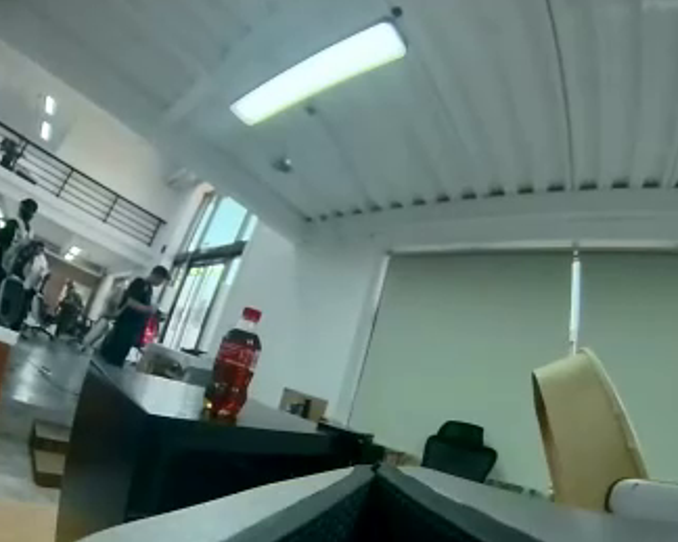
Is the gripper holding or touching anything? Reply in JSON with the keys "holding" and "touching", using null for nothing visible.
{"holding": null, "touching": null}
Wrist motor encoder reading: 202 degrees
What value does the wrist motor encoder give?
202 degrees
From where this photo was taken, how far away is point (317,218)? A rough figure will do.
About 12 feet.
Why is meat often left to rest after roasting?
Resting helps the meat keep its juices, so less runs out when it is carved.
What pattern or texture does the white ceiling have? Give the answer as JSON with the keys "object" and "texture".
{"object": "ceiling", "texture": "ridged, with long parallel grooves"}
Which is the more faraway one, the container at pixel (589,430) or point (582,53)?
Point (582,53).
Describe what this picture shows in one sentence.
A tilted view of a bright indoor workspace with a red-capped drink bottle on a dark surface, an office chair, large pale green panels, and several people in the background.
